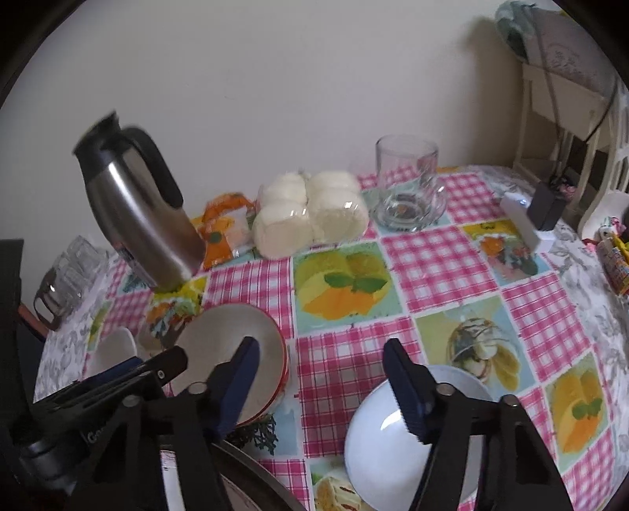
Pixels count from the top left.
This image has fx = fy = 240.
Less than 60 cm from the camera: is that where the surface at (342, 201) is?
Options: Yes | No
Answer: Yes
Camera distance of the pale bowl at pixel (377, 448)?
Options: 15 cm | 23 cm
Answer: 15 cm
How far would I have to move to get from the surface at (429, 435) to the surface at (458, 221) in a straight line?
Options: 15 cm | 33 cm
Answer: 33 cm
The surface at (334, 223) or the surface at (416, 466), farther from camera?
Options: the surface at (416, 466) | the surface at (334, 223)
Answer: the surface at (334, 223)
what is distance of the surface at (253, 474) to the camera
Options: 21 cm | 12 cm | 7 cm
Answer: 12 cm
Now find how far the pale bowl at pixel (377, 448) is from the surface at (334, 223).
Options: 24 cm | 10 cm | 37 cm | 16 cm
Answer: 24 cm
